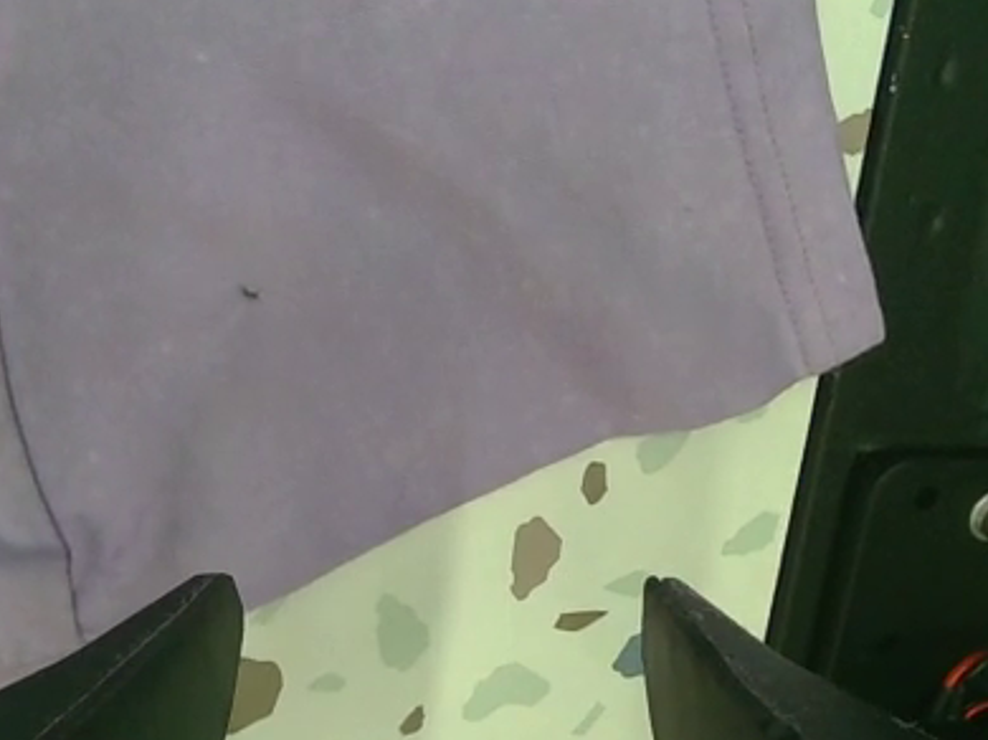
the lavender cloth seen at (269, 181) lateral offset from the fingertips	0.033 m to the left.
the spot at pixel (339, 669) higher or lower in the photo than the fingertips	Lower.
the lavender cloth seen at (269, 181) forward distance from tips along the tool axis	0.079 m.
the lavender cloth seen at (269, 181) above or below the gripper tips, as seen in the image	Above.
